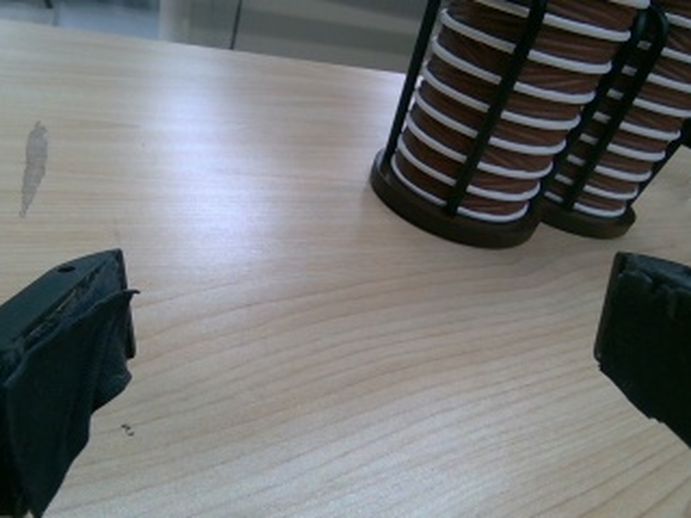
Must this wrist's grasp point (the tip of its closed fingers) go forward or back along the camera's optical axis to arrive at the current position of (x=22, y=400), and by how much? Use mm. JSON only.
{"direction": "back", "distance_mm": 58}

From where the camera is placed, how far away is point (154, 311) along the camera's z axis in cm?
16.5

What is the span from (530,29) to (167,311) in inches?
7.37

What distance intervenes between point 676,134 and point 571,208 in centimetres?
7.0

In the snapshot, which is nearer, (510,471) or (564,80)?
(510,471)

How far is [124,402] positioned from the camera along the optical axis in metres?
0.135

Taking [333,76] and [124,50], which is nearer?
[124,50]

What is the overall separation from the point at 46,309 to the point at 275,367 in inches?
4.14

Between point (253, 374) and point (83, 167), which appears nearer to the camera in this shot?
point (253, 374)

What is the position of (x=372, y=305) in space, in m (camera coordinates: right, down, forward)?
(0.011, 0.020, 0.201)

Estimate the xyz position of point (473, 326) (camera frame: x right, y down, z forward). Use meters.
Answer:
(0.056, 0.030, 0.208)

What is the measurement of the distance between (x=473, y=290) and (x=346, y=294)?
0.225ft

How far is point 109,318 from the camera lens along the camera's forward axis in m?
0.073

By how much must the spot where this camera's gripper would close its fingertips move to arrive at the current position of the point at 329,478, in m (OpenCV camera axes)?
(-0.007, 0.061, 0.022)

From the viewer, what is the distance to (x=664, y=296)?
80 millimetres

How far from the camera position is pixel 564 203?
314mm

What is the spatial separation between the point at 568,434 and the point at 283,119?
27.0cm

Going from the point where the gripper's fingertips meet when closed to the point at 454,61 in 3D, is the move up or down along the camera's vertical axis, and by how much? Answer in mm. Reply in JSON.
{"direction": "up", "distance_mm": 99}

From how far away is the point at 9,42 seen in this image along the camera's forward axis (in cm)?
33.1

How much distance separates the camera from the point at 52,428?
0.198 feet

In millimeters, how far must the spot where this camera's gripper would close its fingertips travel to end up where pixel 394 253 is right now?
129

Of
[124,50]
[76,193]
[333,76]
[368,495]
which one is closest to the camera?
[368,495]

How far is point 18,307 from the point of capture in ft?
0.201

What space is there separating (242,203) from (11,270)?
10.8 centimetres

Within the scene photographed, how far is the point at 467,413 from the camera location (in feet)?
0.550

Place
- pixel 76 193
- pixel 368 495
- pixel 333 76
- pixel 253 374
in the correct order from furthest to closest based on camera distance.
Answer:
pixel 333 76 > pixel 76 193 > pixel 253 374 > pixel 368 495

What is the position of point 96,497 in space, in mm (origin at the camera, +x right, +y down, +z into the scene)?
(-62, 60, 112)
